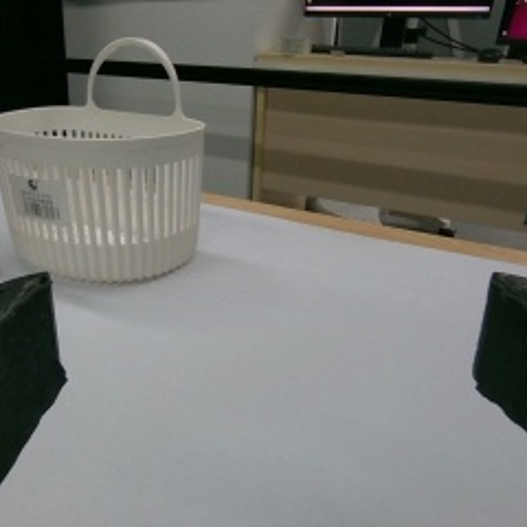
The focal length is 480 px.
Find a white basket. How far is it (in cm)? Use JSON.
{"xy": [99, 167], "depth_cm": 29.3}
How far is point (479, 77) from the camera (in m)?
1.139
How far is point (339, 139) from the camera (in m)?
1.426
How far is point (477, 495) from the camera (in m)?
0.182
